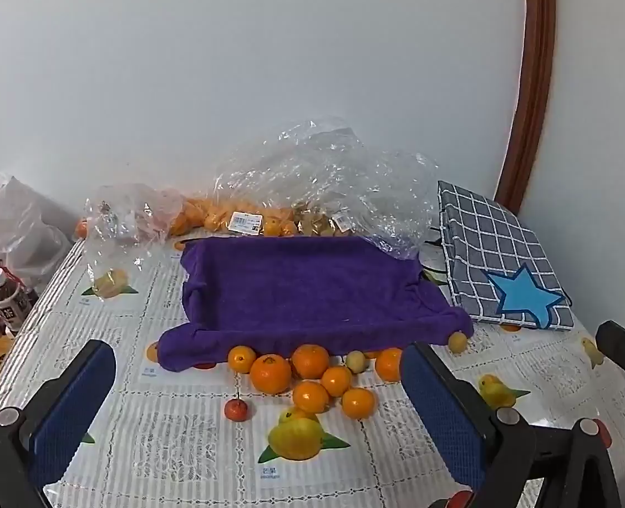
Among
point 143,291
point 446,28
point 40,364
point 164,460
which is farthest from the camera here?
point 446,28

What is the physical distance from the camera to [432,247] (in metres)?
0.63

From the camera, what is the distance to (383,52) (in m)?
0.56

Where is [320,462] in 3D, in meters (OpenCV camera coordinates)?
(0.014, 0.191, 0.273)

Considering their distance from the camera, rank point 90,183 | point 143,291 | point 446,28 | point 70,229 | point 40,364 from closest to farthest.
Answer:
point 40,364 → point 143,291 → point 446,28 → point 90,183 → point 70,229

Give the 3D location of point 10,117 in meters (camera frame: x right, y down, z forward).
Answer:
(-0.618, -0.290, 0.459)

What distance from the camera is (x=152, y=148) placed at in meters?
0.59

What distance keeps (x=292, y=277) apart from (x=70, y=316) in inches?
12.95

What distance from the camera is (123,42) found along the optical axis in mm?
455

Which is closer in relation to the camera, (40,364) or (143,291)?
(40,364)

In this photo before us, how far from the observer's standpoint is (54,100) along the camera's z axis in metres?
0.47

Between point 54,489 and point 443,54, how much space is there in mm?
894

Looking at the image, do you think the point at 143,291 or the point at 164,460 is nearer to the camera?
the point at 164,460

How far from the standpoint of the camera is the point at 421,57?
1.898 feet

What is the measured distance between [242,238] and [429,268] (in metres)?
0.32

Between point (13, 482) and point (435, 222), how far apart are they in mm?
734

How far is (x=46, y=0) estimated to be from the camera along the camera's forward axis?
0.35 metres

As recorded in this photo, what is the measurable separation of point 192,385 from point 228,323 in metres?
0.10

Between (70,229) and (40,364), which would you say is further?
(70,229)

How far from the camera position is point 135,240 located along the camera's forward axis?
1.581 ft

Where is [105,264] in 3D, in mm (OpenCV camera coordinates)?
(-305, 17, 438)

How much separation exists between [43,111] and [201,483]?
701 millimetres

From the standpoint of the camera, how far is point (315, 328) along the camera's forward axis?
1.232 feet
